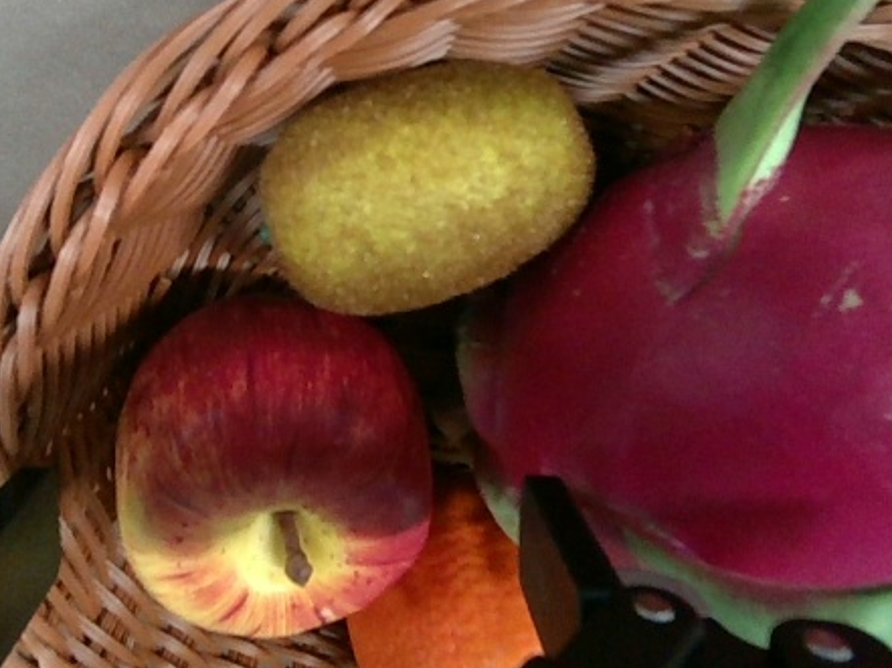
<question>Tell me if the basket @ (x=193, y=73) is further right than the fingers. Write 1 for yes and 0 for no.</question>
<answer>0</answer>
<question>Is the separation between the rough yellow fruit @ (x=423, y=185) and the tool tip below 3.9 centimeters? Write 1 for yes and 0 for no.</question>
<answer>0</answer>
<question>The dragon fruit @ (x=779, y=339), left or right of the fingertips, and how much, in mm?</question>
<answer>Right: 81 millimeters</answer>
